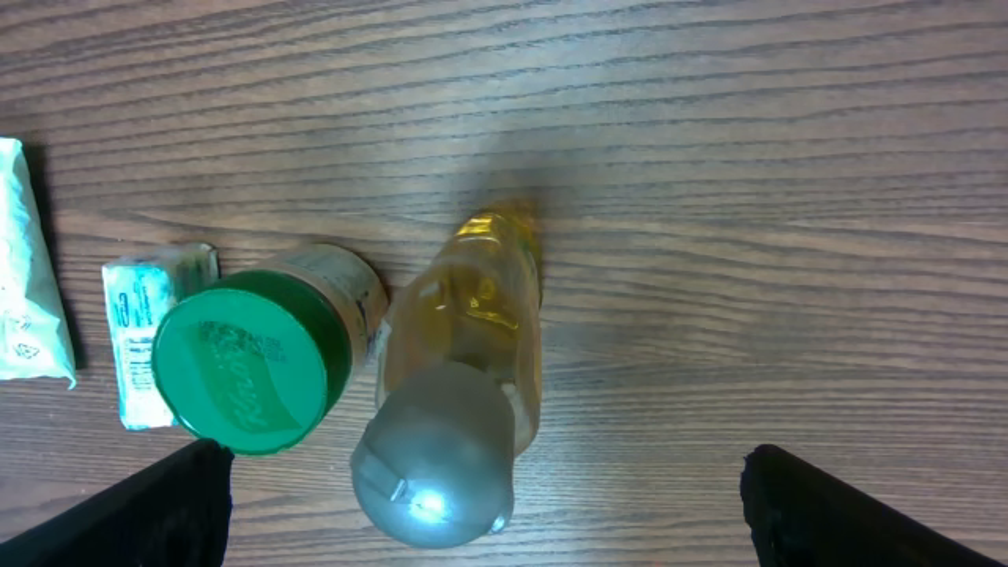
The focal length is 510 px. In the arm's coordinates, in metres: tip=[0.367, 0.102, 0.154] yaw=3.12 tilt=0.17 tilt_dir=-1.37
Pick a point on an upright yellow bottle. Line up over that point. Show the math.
Upright yellow bottle: pixel (473, 340)
Going straight down, the gripper lands at: (498, 468)
Gap right in the picture ~ -0.007 m
Gap up in the picture ~ 0.014 m
Picture right, in the arm's axes = (cos(yaw), sin(yaw)) = (cos(3.12), sin(3.12)) = (-1.000, 0.022)
Picture up, in the arm's axes = (-sin(yaw), cos(yaw)) = (-0.022, -1.000)
Move = gap right * picture right + gap up * picture up = -0.007 * (-1.000, 0.022) + 0.014 * (-0.022, -1.000) = (0.007, -0.014) m
Goal = tip + move = (0.367, 0.102) + (0.007, -0.014) = (0.374, 0.088) m
Distance to move = sqrt(0.007**2 + (-0.014)**2) = 0.016 m
Lined up to begin with (within 0.02 m)? 0.016 < 0.02, so yes
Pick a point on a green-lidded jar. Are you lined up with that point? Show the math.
Green-lidded jar: pixel (244, 366)
Going straight down, the gripper lands at: (498, 468)
Gap right in the picture ~ -0.094 m
Gap up in the picture ~ -0.018 m (as if seen from straight overhead; perspective puts the point's pixel above the landing spot)
Picture right, in the arm's axes = (cos(yaw), sin(yaw)) = (cos(3.12), sin(3.12)) = (-1.000, 0.022)
Picture up, in the arm's axes = (-sin(yaw), cos(yaw)) = (-0.022, -1.000)
Move = gap right * picture right + gap up * picture up = -0.094 * (-1.000, 0.022) + (-0.018) * (-0.022, -1.000) = (0.094, 0.016) m
Goal = tip + move = (0.367, 0.102) + (0.094, 0.016) = (0.461, 0.118) m
Distance to move = sqrt(0.094**2 + 0.016**2) = 0.095 m
Lined up (within 0.02 m)? 0.095 >= 0.02, so no
